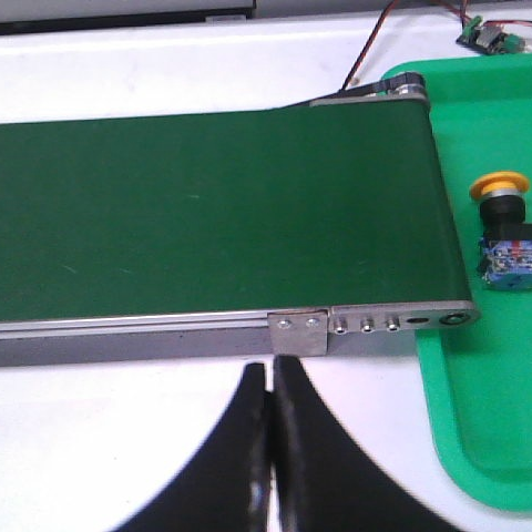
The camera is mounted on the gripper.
Work out how far the gripper fingertips are from the bright green tray at 525,385. Use m.
About 0.262 m.

Distance between end-effector fingertips and the small circuit board at 481,38 (m)?
About 0.443 m.

